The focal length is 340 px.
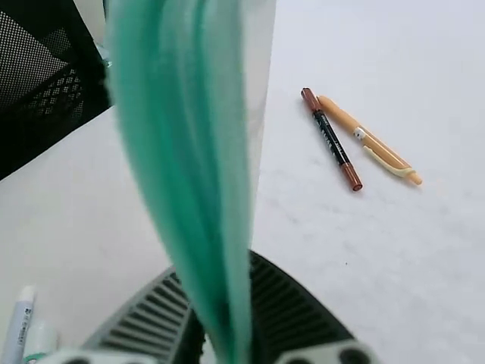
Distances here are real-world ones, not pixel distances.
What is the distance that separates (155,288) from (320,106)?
30.4 cm

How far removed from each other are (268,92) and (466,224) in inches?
9.77

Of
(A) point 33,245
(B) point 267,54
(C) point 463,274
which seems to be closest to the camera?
(C) point 463,274

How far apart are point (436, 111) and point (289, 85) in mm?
159

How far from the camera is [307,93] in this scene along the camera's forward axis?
0.377 m

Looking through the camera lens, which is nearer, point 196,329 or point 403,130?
point 196,329

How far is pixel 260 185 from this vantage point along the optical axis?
0.315 meters

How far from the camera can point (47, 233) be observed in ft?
1.076

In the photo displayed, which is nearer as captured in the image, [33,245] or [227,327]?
[227,327]

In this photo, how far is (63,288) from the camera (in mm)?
283

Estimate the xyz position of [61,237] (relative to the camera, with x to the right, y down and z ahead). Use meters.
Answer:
(-0.169, 0.051, 0.321)

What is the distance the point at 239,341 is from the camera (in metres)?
0.094

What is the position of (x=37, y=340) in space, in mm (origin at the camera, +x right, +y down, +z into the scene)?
(-152, 117, 253)

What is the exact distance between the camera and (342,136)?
1.108ft

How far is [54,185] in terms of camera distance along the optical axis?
0.372m

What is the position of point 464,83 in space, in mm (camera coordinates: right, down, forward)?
(229, -102, 355)

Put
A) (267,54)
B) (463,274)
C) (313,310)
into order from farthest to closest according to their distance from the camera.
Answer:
(267,54)
(463,274)
(313,310)

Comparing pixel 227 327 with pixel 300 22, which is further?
pixel 300 22

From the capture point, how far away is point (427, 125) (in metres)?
0.323

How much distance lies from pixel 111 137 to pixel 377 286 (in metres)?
0.329

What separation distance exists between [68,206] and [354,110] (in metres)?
0.310

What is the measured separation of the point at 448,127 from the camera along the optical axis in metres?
0.316

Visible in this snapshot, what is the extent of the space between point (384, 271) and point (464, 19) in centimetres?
38.5
